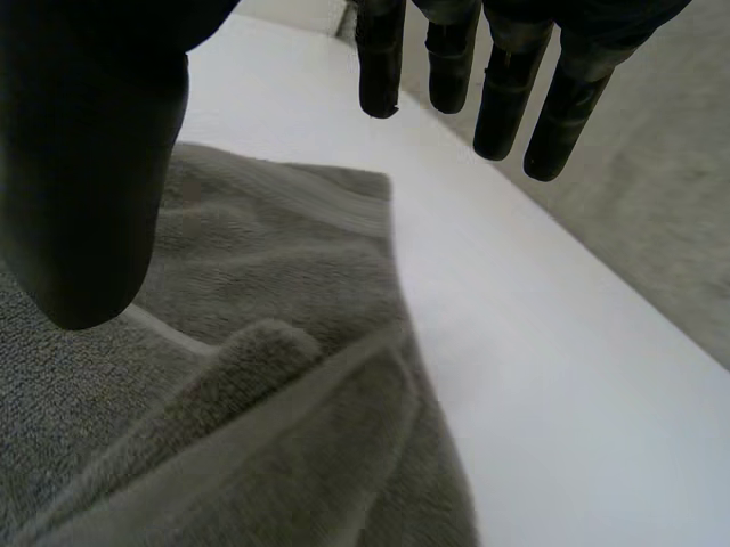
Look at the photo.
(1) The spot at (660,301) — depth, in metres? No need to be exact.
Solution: Depth: 0.57 m.
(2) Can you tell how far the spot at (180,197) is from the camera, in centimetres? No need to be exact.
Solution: Roughly 36 cm.
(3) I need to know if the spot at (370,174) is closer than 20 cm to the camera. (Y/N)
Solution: N.
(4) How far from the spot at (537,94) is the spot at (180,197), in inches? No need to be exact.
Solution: approx 21 in
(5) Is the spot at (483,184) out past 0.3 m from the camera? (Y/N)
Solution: Y.
